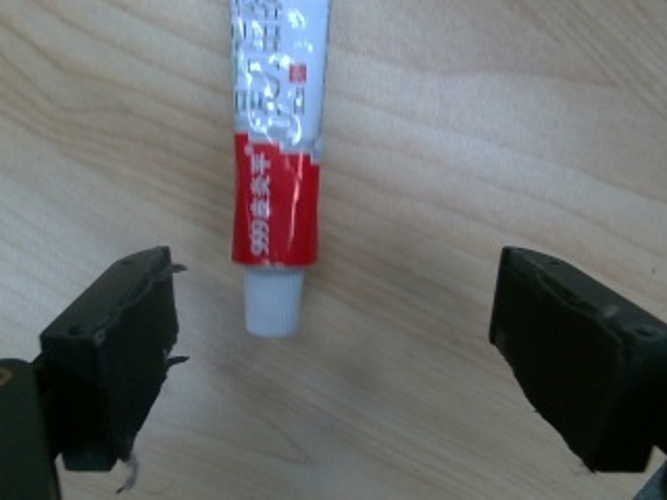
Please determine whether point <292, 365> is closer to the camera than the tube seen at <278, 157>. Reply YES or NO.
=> NO
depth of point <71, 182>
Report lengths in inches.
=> 4.3 inches
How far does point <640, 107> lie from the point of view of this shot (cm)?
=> 12.4 centimetres
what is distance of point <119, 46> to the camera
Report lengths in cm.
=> 10.5 centimetres
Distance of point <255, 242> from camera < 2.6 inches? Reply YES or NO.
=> NO
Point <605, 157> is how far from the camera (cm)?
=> 12.6 centimetres
